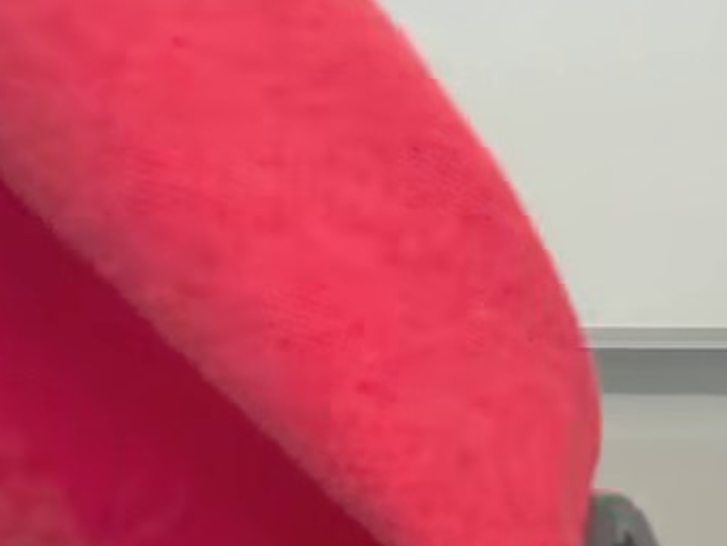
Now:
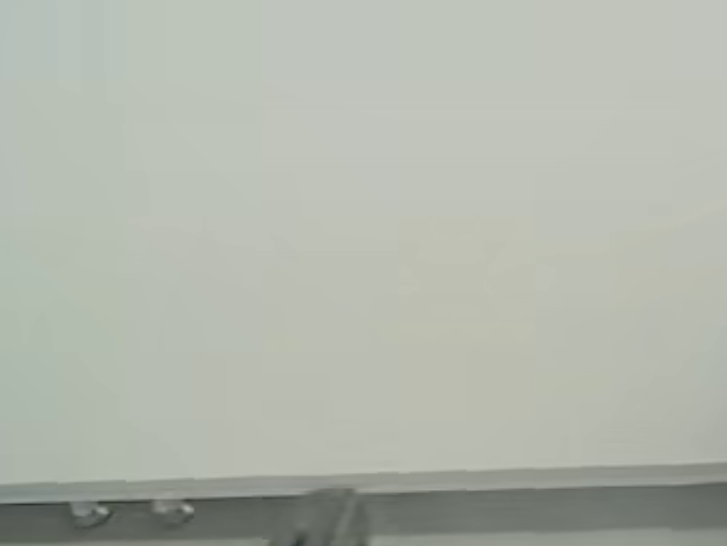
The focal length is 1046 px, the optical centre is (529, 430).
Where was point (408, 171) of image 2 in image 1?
[544, 15]
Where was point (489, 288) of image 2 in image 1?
[620, 140]
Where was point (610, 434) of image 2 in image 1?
out of view
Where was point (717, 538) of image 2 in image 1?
out of view
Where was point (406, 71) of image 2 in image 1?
out of view
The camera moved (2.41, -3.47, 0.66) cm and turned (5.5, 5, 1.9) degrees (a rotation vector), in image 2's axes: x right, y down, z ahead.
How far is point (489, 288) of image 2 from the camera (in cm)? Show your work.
In image 1: (620, 140)
Lens distortion: small
With the camera's turn undone = (620, 140) rotated by (-5.5, -5, -1.9) degrees = (520, 245)
Shift in y = 245 - 288 = -43 px
Pixels from centre = 245 - 430 = -185 px
Depth = (focal length * move down - pixels from centre * move ahead) / shift = (1046 * (-3.47) - (-185) * 0.66) / (-43) = (-3629.62 - (-122.1)) / (-43) = -3507.52 / (-43) = 81.6 cm
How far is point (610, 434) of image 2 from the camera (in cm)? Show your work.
In image 1: out of view, so can't triangulate
Estimated depth ~ 86.4 cm
